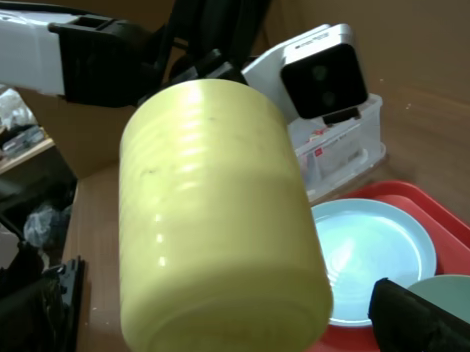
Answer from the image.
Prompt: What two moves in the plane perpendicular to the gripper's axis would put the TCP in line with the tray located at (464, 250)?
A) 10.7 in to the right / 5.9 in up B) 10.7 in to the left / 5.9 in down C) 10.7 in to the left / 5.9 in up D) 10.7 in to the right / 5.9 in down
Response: D

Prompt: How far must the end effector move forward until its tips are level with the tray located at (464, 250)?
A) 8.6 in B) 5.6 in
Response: A

